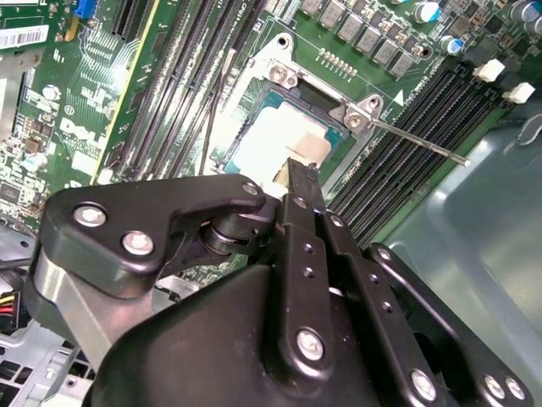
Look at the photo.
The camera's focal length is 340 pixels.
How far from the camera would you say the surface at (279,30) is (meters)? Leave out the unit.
0.158

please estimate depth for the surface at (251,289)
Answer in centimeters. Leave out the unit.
7.8

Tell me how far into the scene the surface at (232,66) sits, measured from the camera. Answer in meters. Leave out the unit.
0.166

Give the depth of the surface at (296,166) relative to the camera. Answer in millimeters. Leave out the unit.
156

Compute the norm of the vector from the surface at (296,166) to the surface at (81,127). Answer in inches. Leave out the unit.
4.9

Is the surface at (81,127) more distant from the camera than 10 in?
No

